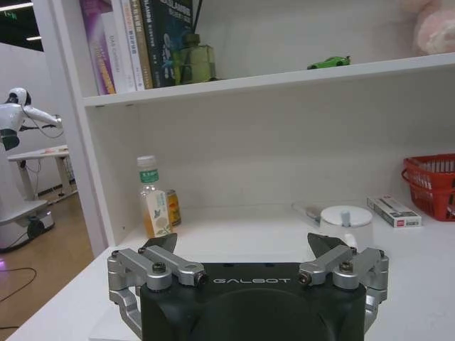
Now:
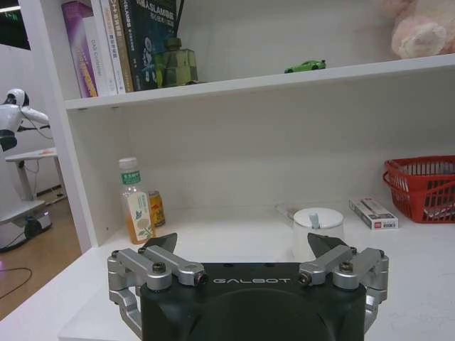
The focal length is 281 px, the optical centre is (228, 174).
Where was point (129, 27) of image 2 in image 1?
[149, 22]
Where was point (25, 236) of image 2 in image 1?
[28, 236]
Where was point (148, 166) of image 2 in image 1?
[162, 165]
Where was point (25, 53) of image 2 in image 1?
[25, 52]
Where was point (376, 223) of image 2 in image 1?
[399, 221]
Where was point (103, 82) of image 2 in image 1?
[121, 79]
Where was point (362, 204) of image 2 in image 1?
[381, 202]
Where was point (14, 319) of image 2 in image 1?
[39, 320]
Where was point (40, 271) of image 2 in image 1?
[45, 271]
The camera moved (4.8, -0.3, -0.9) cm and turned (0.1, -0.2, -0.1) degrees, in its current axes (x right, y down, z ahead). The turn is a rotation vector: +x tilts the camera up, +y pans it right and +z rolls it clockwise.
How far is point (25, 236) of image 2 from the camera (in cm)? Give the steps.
In image 1: (28, 236)
Lens distortion: small
Corrected for the turn = (28, 236) rotated by (-0.1, 0.2, 0.1) degrees = (29, 236)
Parallax in x = 29 − 25 = 4 px, too small to triangulate
Estimated depth ≈ 261.3 cm
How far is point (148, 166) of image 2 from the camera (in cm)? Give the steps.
In image 1: (162, 165)
Lens distortion: small
Corrected for the turn = (162, 165) rotated by (-0.1, 0.2, 0.1) degrees = (163, 165)
Parallax in x = 163 − 148 = 15 px
Pixels from centre = 163 − 228 = -65 px
Depth = (focal length × move right − pixels from centre × move ahead) / parallax = (281 × 4.8 − (-65) × (-0.9)) / 15 = (1348.8 − 58.5) / 15 = 1290.3 / 15 = 86.0 cm
